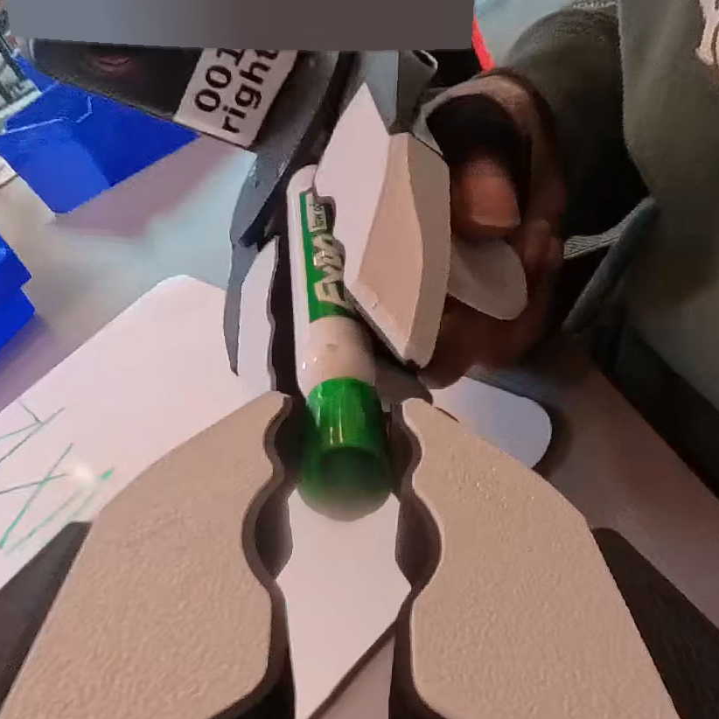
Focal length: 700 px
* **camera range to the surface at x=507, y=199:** 19 centimeters.
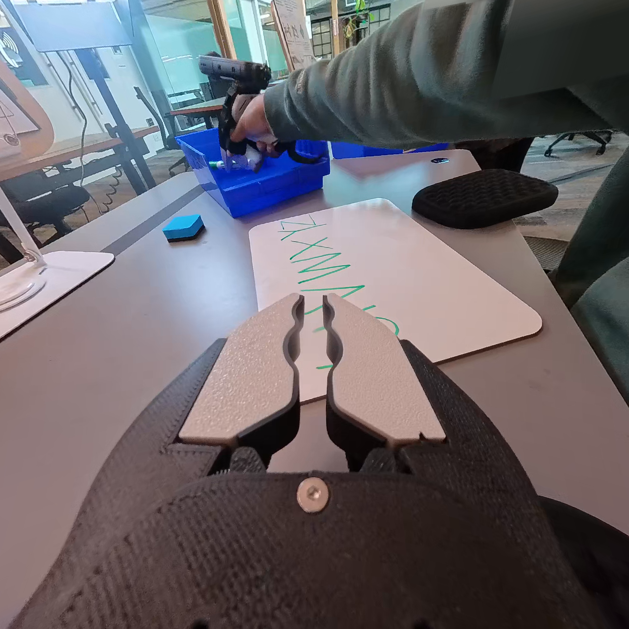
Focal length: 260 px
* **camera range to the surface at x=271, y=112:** 40 centimeters.
